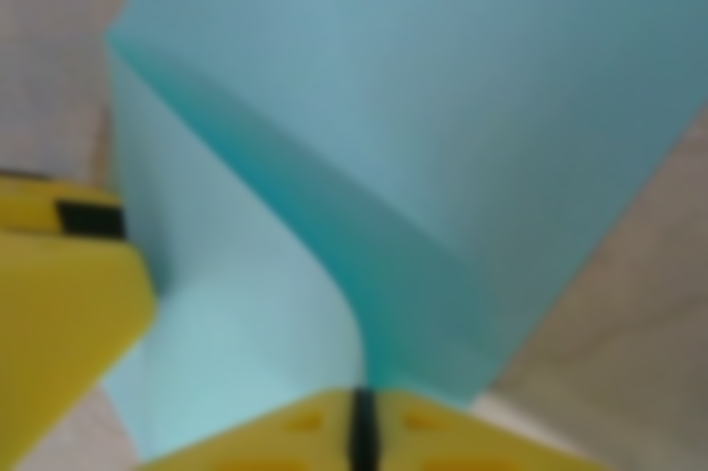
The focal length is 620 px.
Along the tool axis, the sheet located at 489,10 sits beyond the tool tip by fifteen millimetres.
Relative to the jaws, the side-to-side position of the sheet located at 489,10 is sixteen millimetres to the right.
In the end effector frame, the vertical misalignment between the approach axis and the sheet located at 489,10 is fifty-seven millimetres up.
